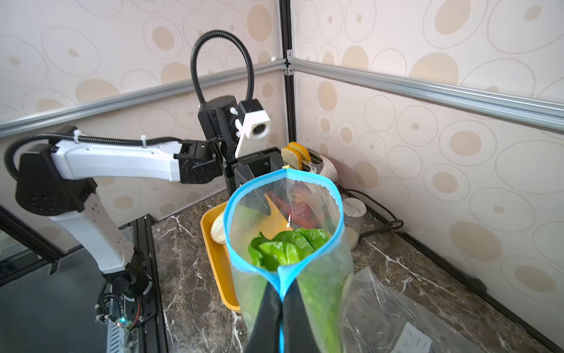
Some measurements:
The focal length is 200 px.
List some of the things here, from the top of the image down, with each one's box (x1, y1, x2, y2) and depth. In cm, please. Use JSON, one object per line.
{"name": "yellow bread slice", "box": [288, 142, 311, 163], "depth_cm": 66.5}
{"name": "yellow tray", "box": [200, 202, 240, 312], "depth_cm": 62.4}
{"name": "white oval vegetable", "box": [211, 212, 226, 244], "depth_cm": 63.8}
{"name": "clear plastic bag", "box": [343, 267, 483, 353], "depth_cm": 48.5}

